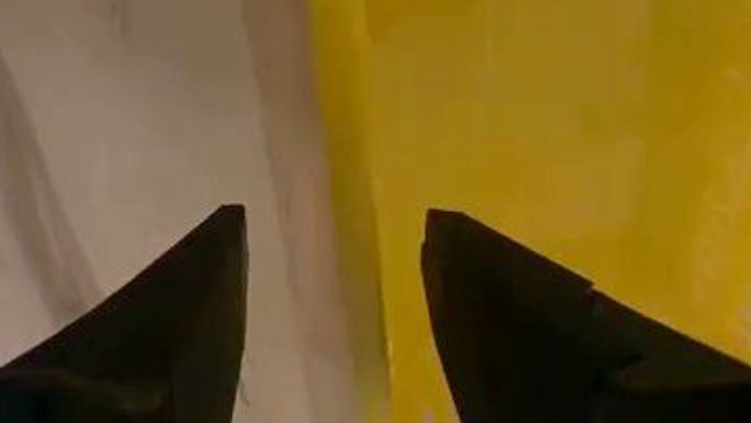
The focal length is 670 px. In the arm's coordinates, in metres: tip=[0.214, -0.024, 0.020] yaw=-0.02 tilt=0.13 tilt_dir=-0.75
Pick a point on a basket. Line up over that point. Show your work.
Basket: at (631, 9)
Going straight down, the gripper lands at: (324, 159)
Error right in the picture: about 0.061 m
Error up in the picture: about 0.026 m
Picture right, in the arm's axes = (cos(yaw), sin(yaw)) = (cos(-0.02), sin(-0.02)) = (1.000, -0.020)
Picture up, in the arm's axes = (-sin(yaw), cos(yaw)) = (0.020, 1.000)
Move = error right * picture right + error up * picture up = 0.061 * (1.000, -0.020) + 0.026 * (0.020, 1.000) = (0.062, 0.025) m
New position = tip + move = (0.214, -0.024) + (0.062, 0.025) = (0.276, 0.001) m
Length of the move = sqrt(0.062^2 + 0.025^2) = 0.067 m
Lined up already (within 0.02 m)? 0.067 >= 0.02, so no
